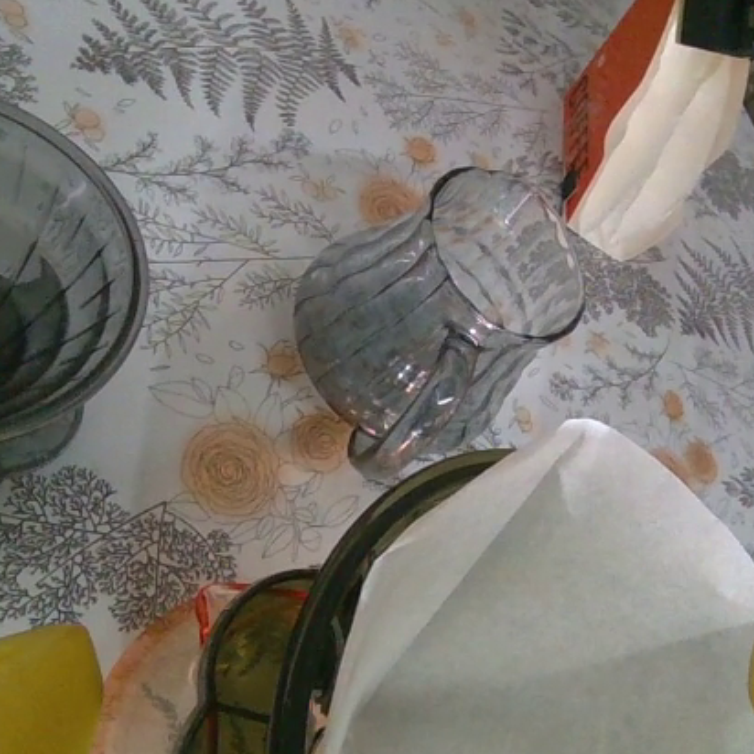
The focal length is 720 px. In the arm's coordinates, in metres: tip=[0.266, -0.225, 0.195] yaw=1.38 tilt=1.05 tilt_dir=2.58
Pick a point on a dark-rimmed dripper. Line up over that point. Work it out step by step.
Dark-rimmed dripper: at (323, 632)
Spot straight below the gripper: (214, 704)
Error right in the picture ≈ -0.007 m, after correcting for the viewing angle (in raw pixels, the point is right of the landing spot)
Error up in the picture ≈ 0.005 m
Picture right, in the arm's axes = (cos(yaw), sin(yaw)) = (cos(1.38), sin(1.38)) = (0.190, 0.982)
Picture up, in the arm's axes = (-sin(yaw), cos(yaw)) = (-0.982, 0.190)
Move = error right × picture right + error up × picture up = -0.007 × (0.190, 0.982) + 0.005 × (-0.982, 0.190) = (-0.006, -0.006) m
Target = tip + move = (0.266, -0.225) + (-0.006, -0.006) = (0.260, -0.231) m
Length of the move = √((-0.006)² + (-0.006)²) = 0.008 m
Lined up before the move (within 0.02 m)? 0.008 < 0.02, so yes
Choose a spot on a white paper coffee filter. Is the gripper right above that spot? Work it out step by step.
White paper coffee filter: at (570, 632)
Spot straight below the gripper: (214, 704)
Error right in the picture ≈ 0.058 m
Error up in the picture ≈ 0.012 m
Picture right, in the arm's axes = (cos(yaw), sin(yaw)) = (cos(1.38), sin(1.38)) = (0.190, 0.982)
Picture up, in the arm's axes = (-sin(yaw), cos(yaw)) = (-0.982, 0.190)
Move = error right × picture right + error up × picture up = 0.058 × (0.190, 0.982) + 0.012 × (-0.982, 0.190) = (-0.001, 0.059) m
Target = tip + move = (0.266, -0.225) + (-0.001, 0.059) = (0.265, -0.166) m
Length of the move = √((-0.001)² + 0.059²) = 0.059 m
Lined up (within 0.02 m)? 0.059 ≥ 0.02, so no
